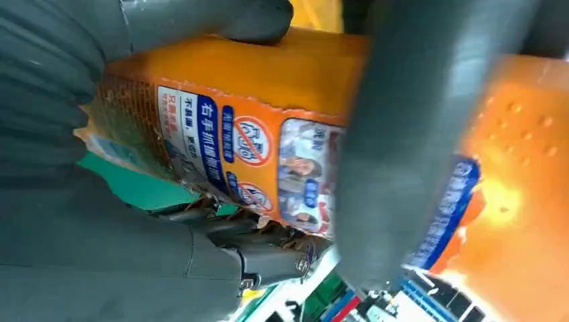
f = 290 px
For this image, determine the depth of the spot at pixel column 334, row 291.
199 cm from the camera.
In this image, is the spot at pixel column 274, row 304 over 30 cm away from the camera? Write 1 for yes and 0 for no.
1
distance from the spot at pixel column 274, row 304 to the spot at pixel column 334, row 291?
Straight line: 134 cm.
